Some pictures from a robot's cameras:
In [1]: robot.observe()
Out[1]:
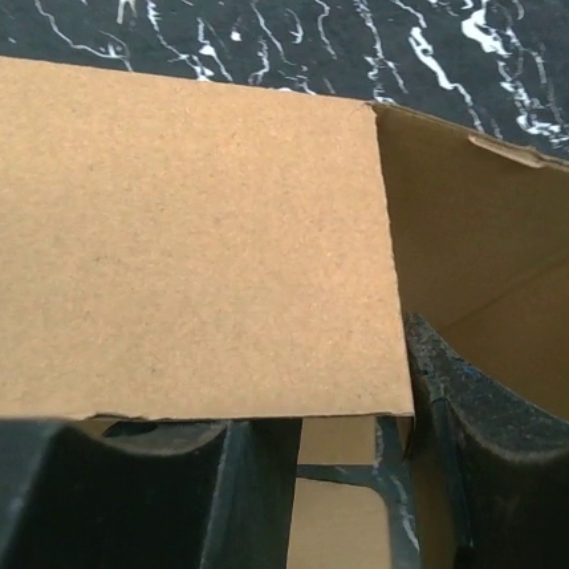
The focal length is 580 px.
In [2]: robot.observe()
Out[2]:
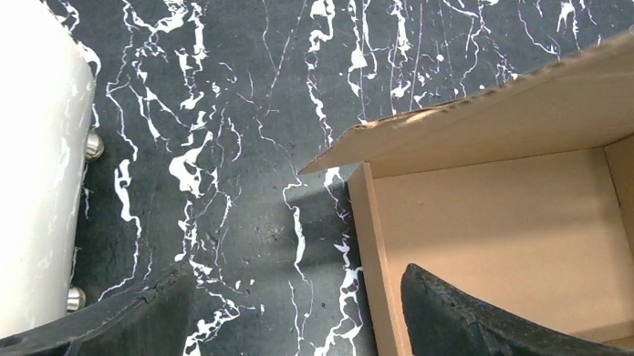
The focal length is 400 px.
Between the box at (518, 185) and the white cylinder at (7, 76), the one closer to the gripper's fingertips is the white cylinder.
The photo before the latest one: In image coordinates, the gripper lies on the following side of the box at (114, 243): right.
